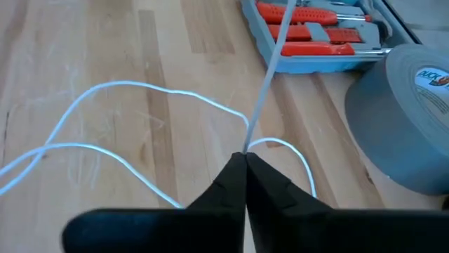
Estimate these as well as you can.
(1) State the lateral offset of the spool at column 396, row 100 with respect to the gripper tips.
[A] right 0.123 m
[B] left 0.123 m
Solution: A
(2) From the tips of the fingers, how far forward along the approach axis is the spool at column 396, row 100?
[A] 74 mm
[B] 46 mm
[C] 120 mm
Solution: A
